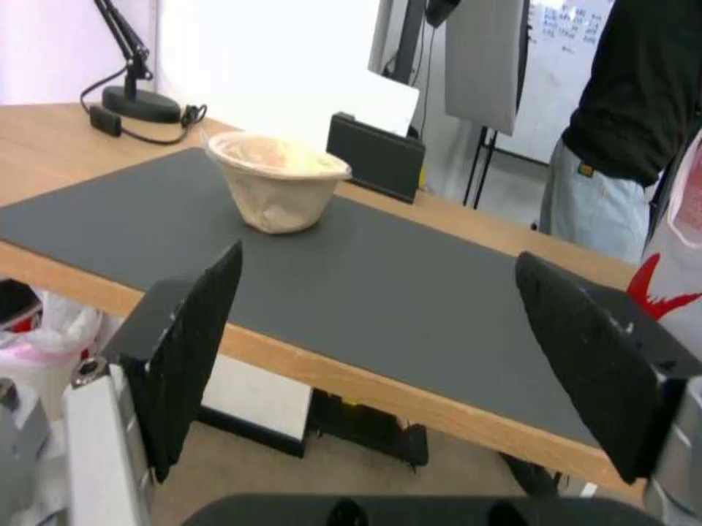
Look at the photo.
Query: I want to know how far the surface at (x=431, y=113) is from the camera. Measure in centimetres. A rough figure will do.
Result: 309 centimeters
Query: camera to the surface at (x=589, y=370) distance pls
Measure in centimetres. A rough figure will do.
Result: 9 centimeters
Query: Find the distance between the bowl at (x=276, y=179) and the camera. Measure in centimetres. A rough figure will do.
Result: 38 centimeters
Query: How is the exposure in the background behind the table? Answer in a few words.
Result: Very bright, partly overexposed
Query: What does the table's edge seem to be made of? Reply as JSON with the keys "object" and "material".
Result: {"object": "table edge", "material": "wood"}
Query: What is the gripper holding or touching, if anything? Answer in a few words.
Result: Nothing; its jaws are empty
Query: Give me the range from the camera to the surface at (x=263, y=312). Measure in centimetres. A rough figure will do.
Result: 31 centimeters
